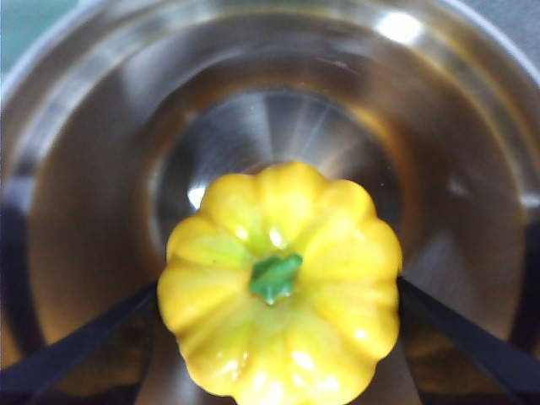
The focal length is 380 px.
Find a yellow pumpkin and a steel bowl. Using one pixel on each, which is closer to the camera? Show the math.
Yellow pumpkin: pixel (278, 288), depth: about 9.9 cm
Steel bowl: pixel (102, 168), depth: about 14.2 cm
Compare the depths: 9.9 < 14.2
Closer: yellow pumpkin
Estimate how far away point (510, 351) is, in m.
0.079
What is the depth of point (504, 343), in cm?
8.2
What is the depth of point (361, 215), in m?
0.112
